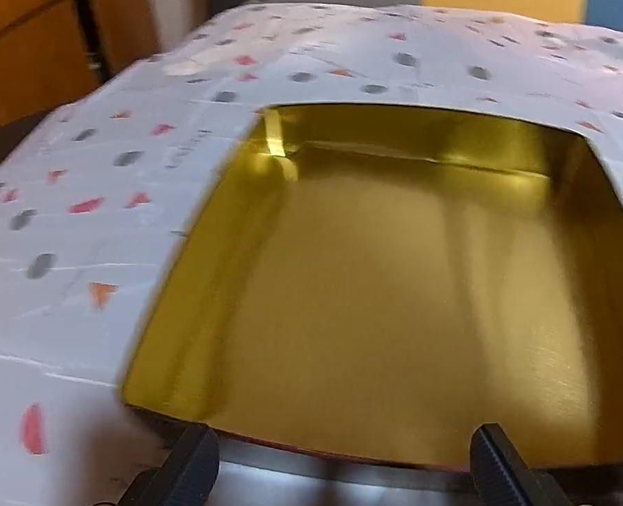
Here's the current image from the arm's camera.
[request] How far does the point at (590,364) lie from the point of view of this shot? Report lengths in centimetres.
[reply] 20.9 cm
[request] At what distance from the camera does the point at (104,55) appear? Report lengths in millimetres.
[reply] 1048 mm
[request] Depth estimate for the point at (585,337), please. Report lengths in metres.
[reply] 0.223 m
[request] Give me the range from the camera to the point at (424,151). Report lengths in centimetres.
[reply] 35.5 cm
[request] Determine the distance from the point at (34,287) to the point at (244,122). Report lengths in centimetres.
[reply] 26.6 cm
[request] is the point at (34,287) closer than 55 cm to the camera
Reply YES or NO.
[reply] YES
